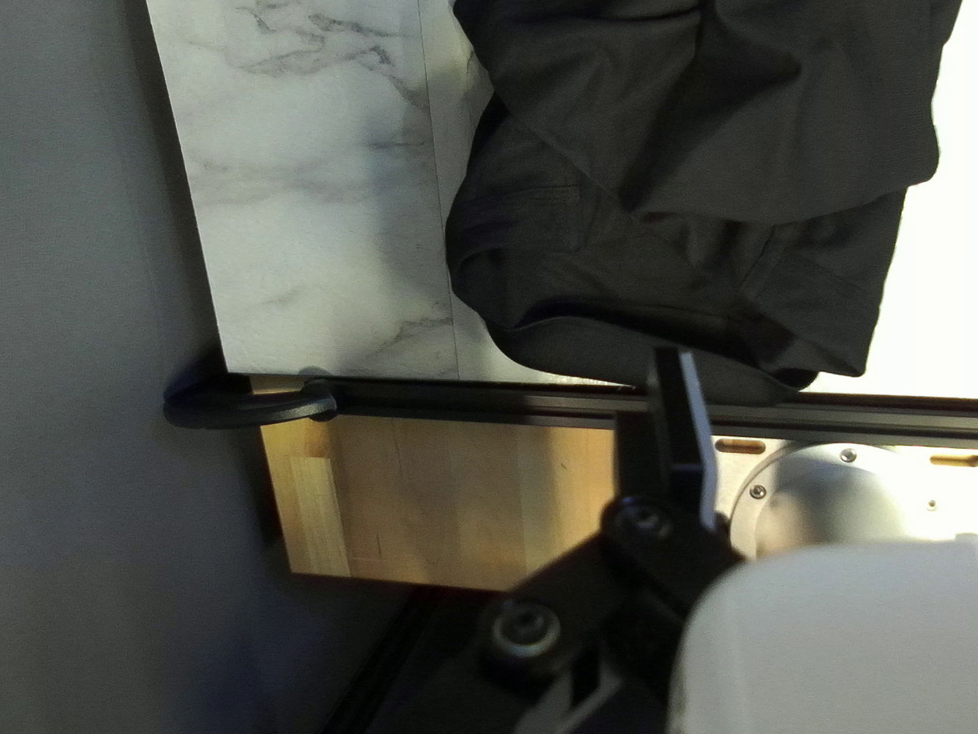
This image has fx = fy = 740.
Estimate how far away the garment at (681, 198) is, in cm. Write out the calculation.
Actual size ≈ 21.1 cm
Endpoints: (456, 198), (903, 198)
Apparent size = 903 - 456 = 447 px
Depth = focal length · actual size / apparent size = 740 · 21.1 / 447 = 34.9 cm
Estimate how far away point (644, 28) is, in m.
0.329
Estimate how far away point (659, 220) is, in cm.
37.2
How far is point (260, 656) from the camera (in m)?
0.578
